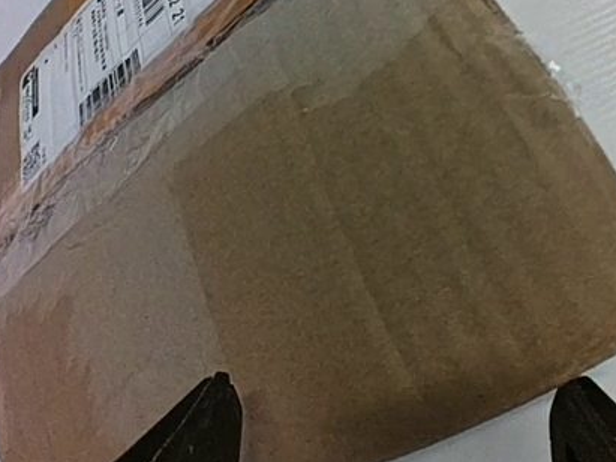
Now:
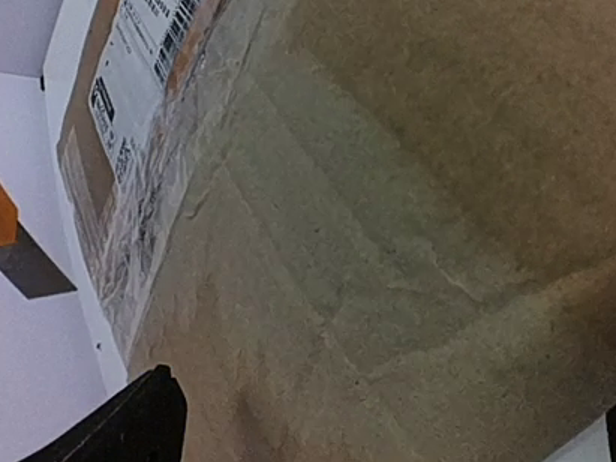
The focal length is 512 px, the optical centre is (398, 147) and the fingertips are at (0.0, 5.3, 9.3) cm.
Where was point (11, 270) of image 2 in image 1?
out of view
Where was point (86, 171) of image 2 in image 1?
out of view
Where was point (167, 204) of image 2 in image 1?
[54, 225]
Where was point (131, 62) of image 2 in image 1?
[64, 81]
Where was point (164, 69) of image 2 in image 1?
[85, 115]
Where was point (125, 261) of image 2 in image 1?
[8, 238]
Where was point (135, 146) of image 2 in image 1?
[45, 156]
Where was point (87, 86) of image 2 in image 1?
[24, 65]
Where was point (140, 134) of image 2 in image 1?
[51, 151]
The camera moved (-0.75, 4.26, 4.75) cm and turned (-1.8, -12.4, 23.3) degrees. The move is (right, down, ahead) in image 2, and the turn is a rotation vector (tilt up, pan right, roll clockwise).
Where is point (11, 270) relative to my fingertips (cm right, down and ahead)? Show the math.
Match in image 1: out of view, so can't triangulate
Estimated depth ~ 14.2 cm
Right of the camera ~ -13.8 cm
Down from the camera ~ 4.4 cm
From the fingertips = (right, down, depth) - fingertips = (-13.8, 4.4, 14.2) - (0.0, 5.3, 9.3) = (-13.8, -0.9, 4.9) cm
Between the fingers? no
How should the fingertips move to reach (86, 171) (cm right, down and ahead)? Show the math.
Match in image 1: out of view, so can't triangulate
Estimated depth ~ 20.3 cm
Right of the camera ~ -14.2 cm
Down from the camera ~ 1.1 cm
From the fingertips = (right, down, depth) - fingertips = (-14.2, 1.1, 20.3) - (0.0, 5.3, 9.3) = (-14.2, -4.2, 11.0) cm
Between the fingers? no
